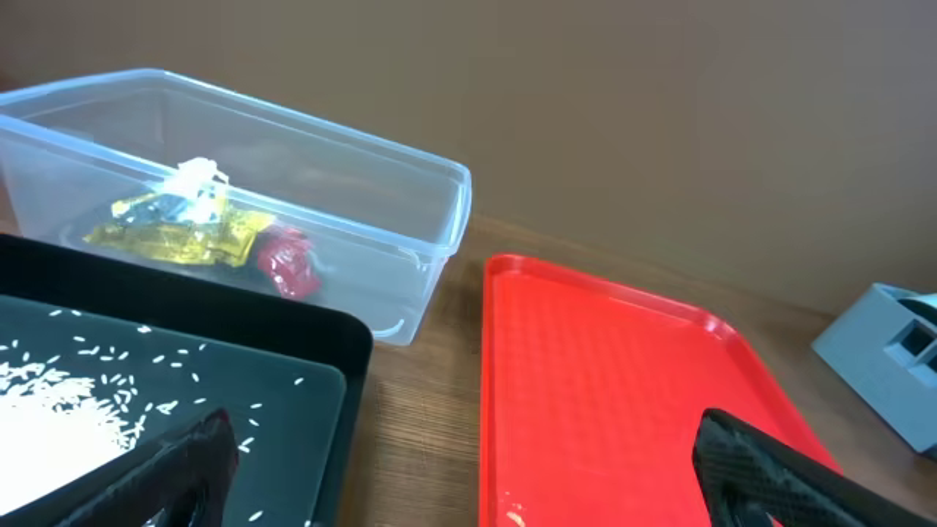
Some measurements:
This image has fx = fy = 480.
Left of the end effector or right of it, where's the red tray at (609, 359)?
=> Right
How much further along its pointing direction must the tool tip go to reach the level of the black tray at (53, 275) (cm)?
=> About 18.5 centimeters
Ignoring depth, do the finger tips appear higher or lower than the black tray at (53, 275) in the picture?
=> Lower
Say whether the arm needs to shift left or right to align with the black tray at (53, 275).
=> Left
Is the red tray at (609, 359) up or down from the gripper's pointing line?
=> Down
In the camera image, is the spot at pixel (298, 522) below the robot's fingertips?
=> Yes
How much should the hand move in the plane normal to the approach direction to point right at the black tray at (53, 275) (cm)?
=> Left by 25.6 centimeters, down by 6.1 centimeters
